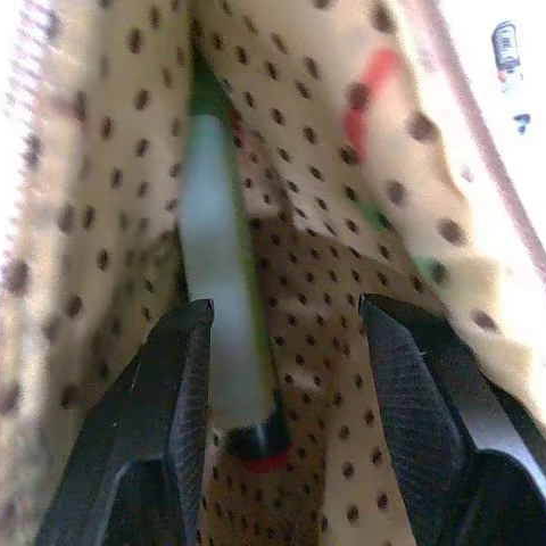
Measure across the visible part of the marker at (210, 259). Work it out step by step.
True span ≈ 2.0 cm
Edge pixels: (185, 264), (252, 251)
Span in pixels = sqrt((252 - 185)^2 + (264 - 251)^2) = 68 px
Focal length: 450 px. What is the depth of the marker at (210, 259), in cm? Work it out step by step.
Depth = focal length * true span / span in pixels = 450 * 2.0 / 68 = 13.2 cm
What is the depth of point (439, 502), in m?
0.065
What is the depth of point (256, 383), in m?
0.132
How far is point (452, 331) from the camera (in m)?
0.072
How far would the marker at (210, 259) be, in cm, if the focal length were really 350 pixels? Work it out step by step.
Depth = focal length * true span / span in pixels = 350 * 2.0 / 68 = 10.3 cm
